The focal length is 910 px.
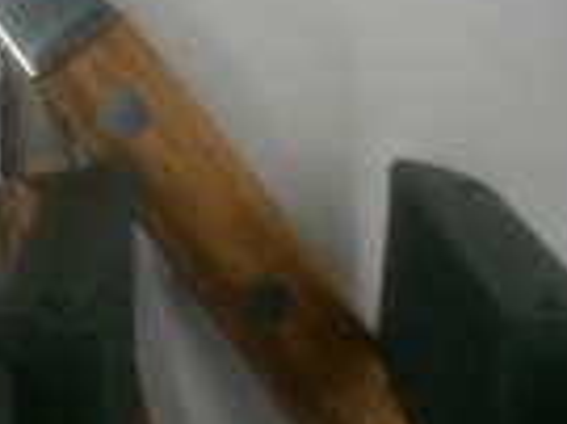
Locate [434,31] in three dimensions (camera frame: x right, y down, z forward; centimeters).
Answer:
(1.9, -2.4, 12.2)

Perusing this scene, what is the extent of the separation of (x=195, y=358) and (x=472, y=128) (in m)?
0.048

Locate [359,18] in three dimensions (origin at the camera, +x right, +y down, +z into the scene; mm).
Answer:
(10, -25, 121)

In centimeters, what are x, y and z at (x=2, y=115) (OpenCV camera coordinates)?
(-3.6, -1.2, 11.4)

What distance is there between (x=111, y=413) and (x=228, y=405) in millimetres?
51

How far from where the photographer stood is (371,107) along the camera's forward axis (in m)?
0.122

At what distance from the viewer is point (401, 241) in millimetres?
96

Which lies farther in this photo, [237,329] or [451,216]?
[237,329]

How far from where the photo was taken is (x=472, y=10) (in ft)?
0.402

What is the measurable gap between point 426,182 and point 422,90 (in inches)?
1.26

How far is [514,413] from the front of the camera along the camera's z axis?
7.4 centimetres

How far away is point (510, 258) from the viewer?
0.267ft

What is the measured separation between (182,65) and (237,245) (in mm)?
25

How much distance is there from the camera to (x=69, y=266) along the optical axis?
0.075 meters

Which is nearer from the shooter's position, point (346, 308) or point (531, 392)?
point (531, 392)

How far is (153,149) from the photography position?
3.88 inches

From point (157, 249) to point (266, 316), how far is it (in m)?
0.016

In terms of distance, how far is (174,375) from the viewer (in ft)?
0.403

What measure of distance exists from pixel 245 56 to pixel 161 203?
0.028 m

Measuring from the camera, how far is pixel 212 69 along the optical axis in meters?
0.119
